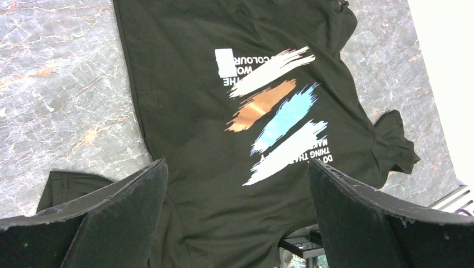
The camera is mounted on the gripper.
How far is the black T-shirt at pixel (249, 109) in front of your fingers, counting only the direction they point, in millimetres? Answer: I'd say 224mm.
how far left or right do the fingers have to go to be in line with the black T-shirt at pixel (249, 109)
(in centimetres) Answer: Roughly 1.9cm to the right.
